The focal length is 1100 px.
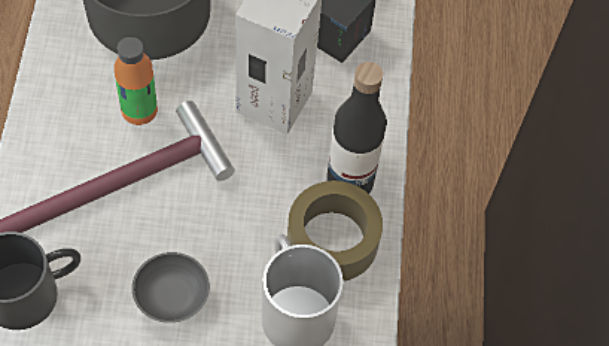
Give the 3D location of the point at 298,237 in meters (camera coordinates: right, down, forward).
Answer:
(-0.007, 0.076, 1.284)

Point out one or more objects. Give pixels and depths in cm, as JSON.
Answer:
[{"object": "box", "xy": [338, 5], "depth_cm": 142.2}, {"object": "mug", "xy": [15, 275], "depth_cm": 129.0}]

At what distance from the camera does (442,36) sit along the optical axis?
8.211 ft

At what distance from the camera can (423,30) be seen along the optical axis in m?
2.508

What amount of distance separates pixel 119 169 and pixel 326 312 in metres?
0.337

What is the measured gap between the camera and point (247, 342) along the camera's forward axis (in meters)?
1.267

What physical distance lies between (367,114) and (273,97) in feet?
0.565

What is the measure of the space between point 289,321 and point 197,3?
453 mm

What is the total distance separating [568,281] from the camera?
1.524 m

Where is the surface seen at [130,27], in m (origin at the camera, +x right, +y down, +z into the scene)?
(-0.218, -0.181, 1.395)

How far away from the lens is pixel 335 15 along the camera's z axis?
141.4 cm

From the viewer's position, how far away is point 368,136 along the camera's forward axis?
48.91 inches

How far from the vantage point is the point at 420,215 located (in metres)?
2.271

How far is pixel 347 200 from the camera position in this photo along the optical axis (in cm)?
132.3
